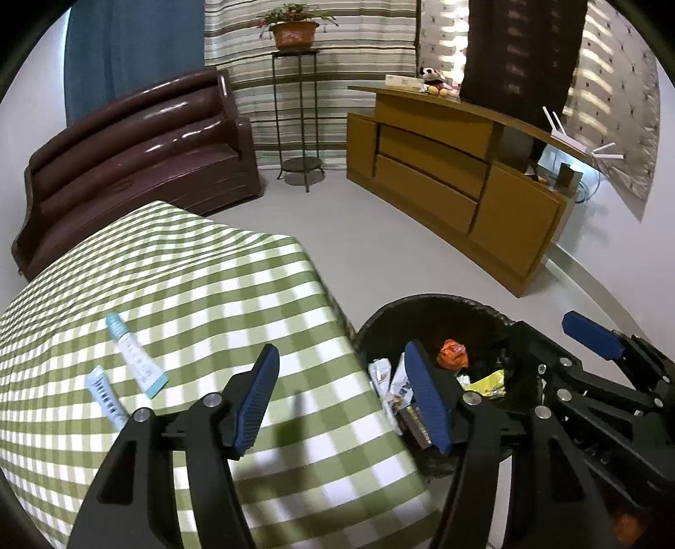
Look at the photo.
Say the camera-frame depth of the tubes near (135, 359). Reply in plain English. The camera sees the tubes near (135, 359) at a depth of 14.4 centimetres.
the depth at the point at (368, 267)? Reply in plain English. From where the picture was taken, the point at (368, 267) is about 110.6 centimetres away.
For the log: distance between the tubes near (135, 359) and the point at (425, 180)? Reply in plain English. A string stretched from the tubes near (135, 359) to the point at (425, 180) would measure 127.8 centimetres.
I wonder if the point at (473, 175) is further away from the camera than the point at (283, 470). Yes
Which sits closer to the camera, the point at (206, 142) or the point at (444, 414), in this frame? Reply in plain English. Of the point at (206, 142) and the point at (444, 414), the lower depth value goes to the point at (444, 414).
